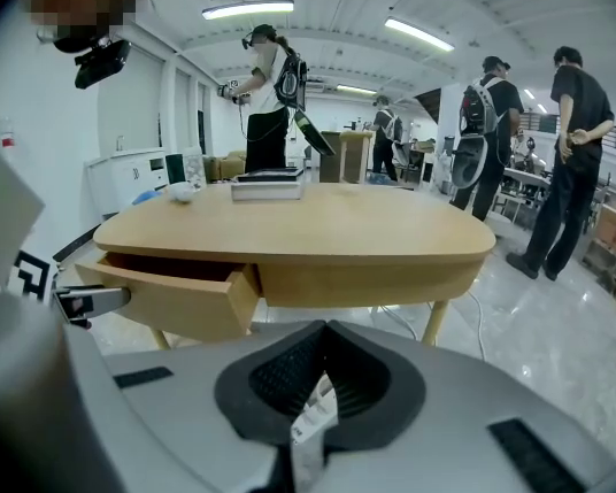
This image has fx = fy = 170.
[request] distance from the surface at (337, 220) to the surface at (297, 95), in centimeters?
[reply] I get 119.8 cm.
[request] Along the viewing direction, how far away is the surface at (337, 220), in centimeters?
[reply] 29.4 cm from the camera.
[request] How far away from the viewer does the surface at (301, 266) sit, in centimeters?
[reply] The camera is 24.5 cm from the surface at (301, 266).
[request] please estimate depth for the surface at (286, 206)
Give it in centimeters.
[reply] Its depth is about 36.3 cm.
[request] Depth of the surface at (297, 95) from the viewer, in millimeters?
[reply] About 962 mm from the camera.
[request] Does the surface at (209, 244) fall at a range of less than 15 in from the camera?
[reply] yes
